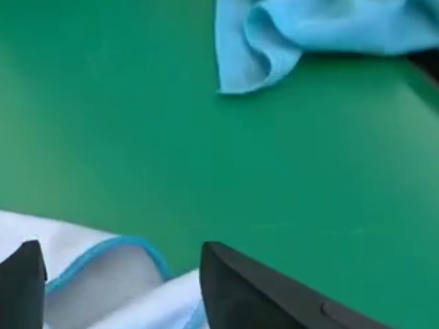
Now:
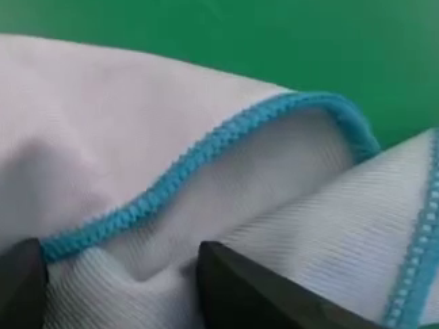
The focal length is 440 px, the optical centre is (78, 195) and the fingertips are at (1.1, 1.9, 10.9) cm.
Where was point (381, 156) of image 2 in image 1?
[175, 279]
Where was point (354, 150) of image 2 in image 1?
[164, 274]
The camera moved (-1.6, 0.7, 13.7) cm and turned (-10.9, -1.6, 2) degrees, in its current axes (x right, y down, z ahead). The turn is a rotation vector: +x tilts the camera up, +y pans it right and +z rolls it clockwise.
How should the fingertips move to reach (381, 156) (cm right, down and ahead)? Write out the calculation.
Same point in image 1: (175, 279)
Lens distortion: small
With the camera's turn undone = (175, 279) rotated by (10.9, 1.6, -2) degrees = (188, 191)
Disparity in x = 188 - 381 = -193 px
Pixels from centre = 188 - 78 = 110 px
Depth = (focal length * move right - pixels from centre * move ahead) / disparity = (440 * (-1.6) - 110 * 13.7) / (-193) = (-704 - 1507) / (-193) = -2211 / (-193) = 11.5 cm
Right of the camera = (x - centre x) * depth / focal length = (381 - 78) * 11.5 / 440 = 7.9 cm
Down from the camera = (y - centre y) * depth / focal length = (156 - 195) * 11.5 / 440 = -1.0 cm
From the fingertips = (right, down, depth) - fingertips = (7.9, -1.0, 11.5) - (1.1, 1.9, 10.9) = (6.8, -2.9, 0.6) cm
Between the fingers? no
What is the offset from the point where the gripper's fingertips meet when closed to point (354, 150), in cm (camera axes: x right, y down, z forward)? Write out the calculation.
Same point in image 1: (164, 274)
Lens distortion: small
With the camera's turn undone = (164, 274) rotated by (10.9, 1.6, -2) degrees = (177, 186)
Disparity in x = 177 - 354 = -177 px
Pixels from centre = 177 - 78 = 99 px
Depth = (focal length * move right - pixels from centre * move ahead) / disparity = (440 * (-1.6) - 99 * 13.7) / (-177) = (-704 - 1356.3) / (-177) = -2060.3 / (-177) = 11.6 cm
Right of the camera = (x - centre x) * depth / focal length = (354 - 78) * 11.6 / 440 = 7.3 cm
Down from the camera = (y - centre y) * depth / focal length = (150 - 195) * 11.6 / 440 = -1.2 cm
From the fingertips = (right, down, depth) - fingertips = (7.3, -1.2, 11.6) - (1.1, 1.9, 10.9) = (6.2, -3.1, 0.7) cm
Between the fingers? no
